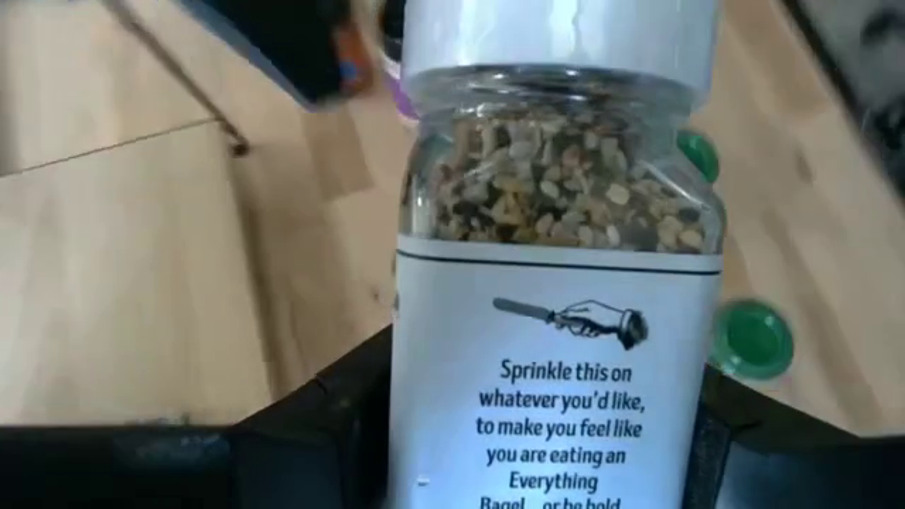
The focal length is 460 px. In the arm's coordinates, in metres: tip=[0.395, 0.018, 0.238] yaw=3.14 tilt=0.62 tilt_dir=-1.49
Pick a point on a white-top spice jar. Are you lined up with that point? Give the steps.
White-top spice jar: at (559, 256)
Going straight down, the gripper lands at: (497, 338)
Error right in the image: about 0.007 m
Error up in the image: about 0.004 m
Image right, in the arm's axes = (cos(yaw), sin(yaw)) = (cos(3.14), sin(3.14)) = (-1.000, 0.002)
Image up, in the arm's axes = (-sin(yaw), cos(yaw)) = (-0.002, -1.000)
Move = error right * image right + error up * image up = 0.007 * (-1.000, 0.002) + 0.004 * (-0.002, -1.000) = (-0.007, -0.004) m
New position = tip + move = (0.395, 0.018) + (-0.007, -0.004) = (0.388, 0.014) m
Distance to move = sqrt((-0.007)^2 + (-0.004)^2) = 0.008 m
Lined up (within 0.02 m)? 0.008 < 0.02, so yes
